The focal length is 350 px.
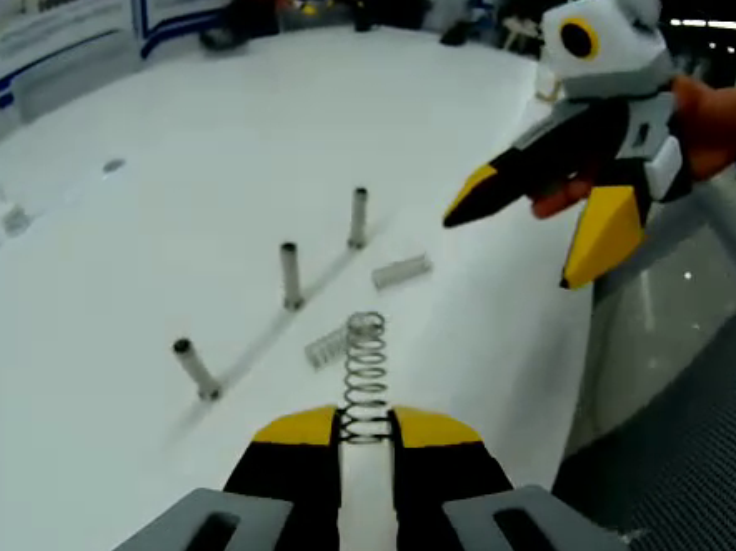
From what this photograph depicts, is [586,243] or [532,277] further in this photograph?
[532,277]

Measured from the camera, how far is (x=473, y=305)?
280 millimetres

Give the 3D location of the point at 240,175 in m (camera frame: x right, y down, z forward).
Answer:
(-0.149, -0.115, 0.383)

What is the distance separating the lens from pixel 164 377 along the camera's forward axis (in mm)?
210

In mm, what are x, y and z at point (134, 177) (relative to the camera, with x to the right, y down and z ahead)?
(-302, -121, 371)

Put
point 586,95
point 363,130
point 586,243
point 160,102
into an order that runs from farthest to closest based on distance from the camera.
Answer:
1. point 160,102
2. point 363,130
3. point 586,95
4. point 586,243

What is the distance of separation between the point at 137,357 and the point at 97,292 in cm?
8.9

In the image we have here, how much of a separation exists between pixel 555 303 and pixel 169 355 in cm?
31.7

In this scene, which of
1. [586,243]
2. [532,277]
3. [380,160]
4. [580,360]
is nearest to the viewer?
[586,243]

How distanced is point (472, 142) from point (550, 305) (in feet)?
1.037

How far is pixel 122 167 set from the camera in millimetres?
386

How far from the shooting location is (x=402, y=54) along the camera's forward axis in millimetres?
953

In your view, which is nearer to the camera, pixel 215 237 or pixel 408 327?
pixel 408 327

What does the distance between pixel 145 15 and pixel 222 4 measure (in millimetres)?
633

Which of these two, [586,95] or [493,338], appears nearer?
[586,95]

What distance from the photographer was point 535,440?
7.91 inches

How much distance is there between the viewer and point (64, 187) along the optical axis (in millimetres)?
348

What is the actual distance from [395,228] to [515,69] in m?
1.094

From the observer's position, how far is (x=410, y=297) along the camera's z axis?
28.1 cm

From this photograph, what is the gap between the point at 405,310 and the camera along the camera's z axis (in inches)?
10.71

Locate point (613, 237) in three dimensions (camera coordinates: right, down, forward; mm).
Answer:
(100, -13, 118)

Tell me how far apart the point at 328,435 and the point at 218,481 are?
0.443ft

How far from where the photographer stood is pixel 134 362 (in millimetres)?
212
